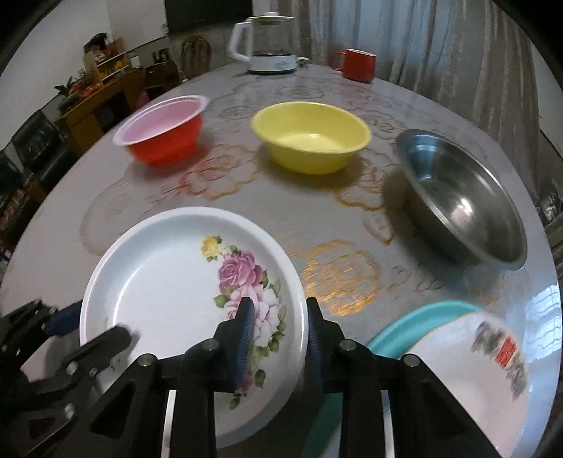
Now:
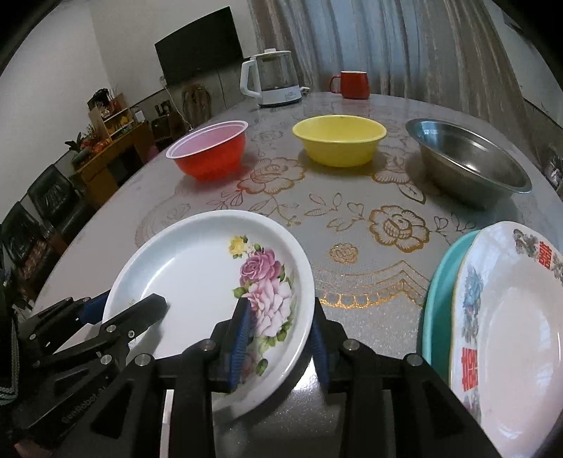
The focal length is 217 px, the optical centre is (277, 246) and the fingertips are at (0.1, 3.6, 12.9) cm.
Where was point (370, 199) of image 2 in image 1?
[321, 227]
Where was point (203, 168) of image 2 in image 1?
[150, 154]
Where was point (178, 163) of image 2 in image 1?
[125, 148]
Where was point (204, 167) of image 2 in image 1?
[151, 154]
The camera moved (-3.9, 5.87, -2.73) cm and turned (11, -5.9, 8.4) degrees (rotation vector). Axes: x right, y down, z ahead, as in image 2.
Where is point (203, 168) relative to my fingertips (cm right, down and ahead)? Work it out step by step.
In image 1: (150, 154)
Lens distortion: large, but it mostly cancels out here
With the camera's turn undone = (150, 154) rotated by (-11, 5.9, -8.4) degrees = (176, 219)
Shift in y = 219 - 168 = 51 px
Pixels from centre = 219 - 246 = -27 px
Depth = (focal length × move down - pixels from centre × move ahead) / shift = (217 × 5.87 - (-27) × (-2.73)) / 51 = (1273.79 - 73.71) / 51 = 1200.08 / 51 = 23.5 cm
Right of the camera ≈ -8.8 cm
Down from the camera ≈ -9.3 cm
Offset = (right, down, depth) - fingertips = (-8.8, -9.3, 23.5) - (0.1, 3.6, 12.9) = (-8.9, -12.9, 10.6) cm
If I closed now, would that point be between the fingertips? no
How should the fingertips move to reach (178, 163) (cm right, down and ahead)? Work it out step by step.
In image 1: (125, 148)
Lens distortion: too large to triangulate
Estimated depth ≈ 23.4 cm
Right of the camera ≈ -12.3 cm
Down from the camera ≈ -10.2 cm
Offset = (right, down, depth) - fingertips = (-12.3, -10.2, 23.4) - (0.1, 3.6, 12.9) = (-12.4, -13.8, 10.5) cm
If I closed now, would that point be between the fingertips? no
